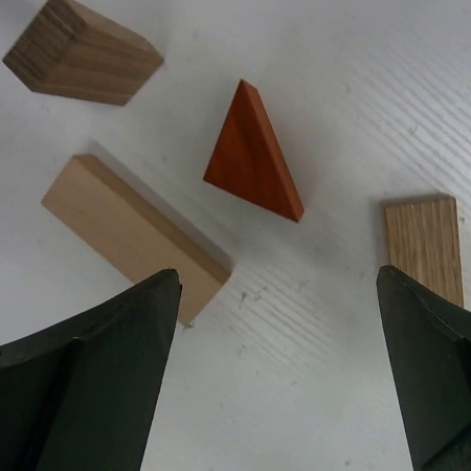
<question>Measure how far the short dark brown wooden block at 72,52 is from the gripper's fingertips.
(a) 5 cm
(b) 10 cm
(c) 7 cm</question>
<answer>(b) 10 cm</answer>
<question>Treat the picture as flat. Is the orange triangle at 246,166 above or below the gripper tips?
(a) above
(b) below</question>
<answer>(a) above</answer>
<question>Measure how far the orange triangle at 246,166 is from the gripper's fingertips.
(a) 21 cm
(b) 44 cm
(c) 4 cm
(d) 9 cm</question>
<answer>(c) 4 cm</answer>
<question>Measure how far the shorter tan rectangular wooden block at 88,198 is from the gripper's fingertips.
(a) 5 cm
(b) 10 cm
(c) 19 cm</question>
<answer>(b) 10 cm</answer>
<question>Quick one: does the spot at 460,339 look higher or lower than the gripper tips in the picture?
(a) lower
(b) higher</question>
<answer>(a) lower</answer>
